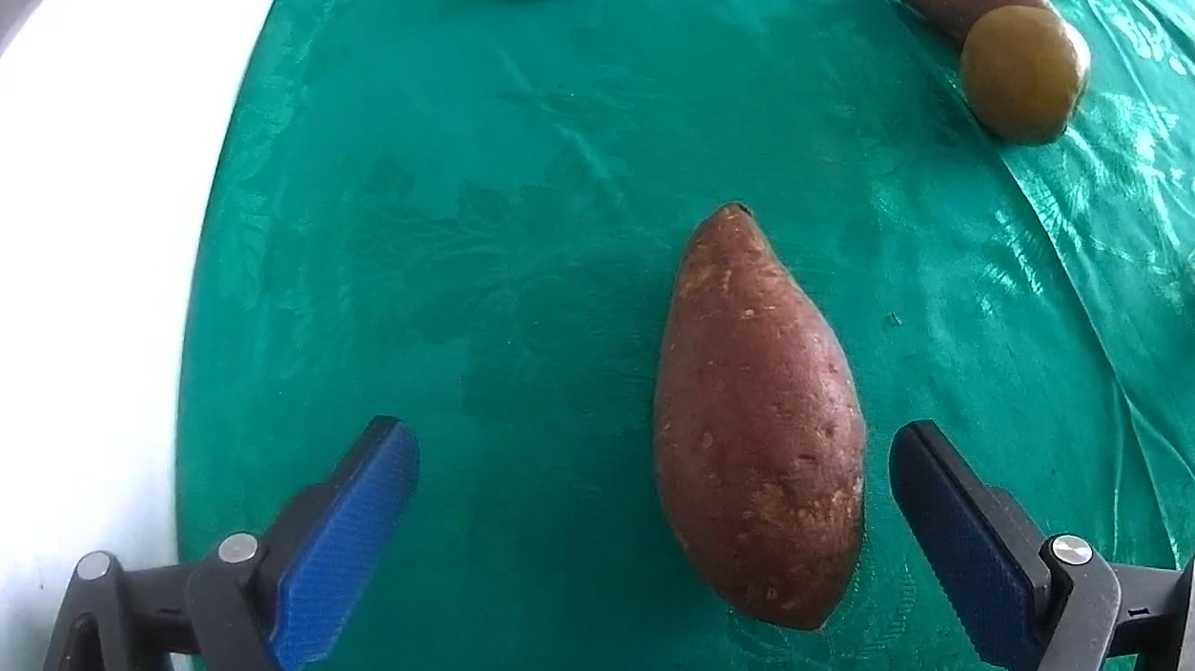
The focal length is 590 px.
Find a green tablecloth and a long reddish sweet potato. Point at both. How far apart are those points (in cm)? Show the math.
Green tablecloth: at (485, 200), depth ≈ 16.3 cm
Long reddish sweet potato: at (761, 416), depth ≈ 9.7 cm
Gap across the image ≈ 7.9 cm
Depth gap = 16.3 - 9.7 = 6.6 cm
Distance = sqrt(gap across the image^2 + depth gap^2) = sqrt(7.9^2 + 6.6^2) = 10.3 cm
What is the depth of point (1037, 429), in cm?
12.5
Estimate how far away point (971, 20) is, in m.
0.188
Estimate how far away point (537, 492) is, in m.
0.121
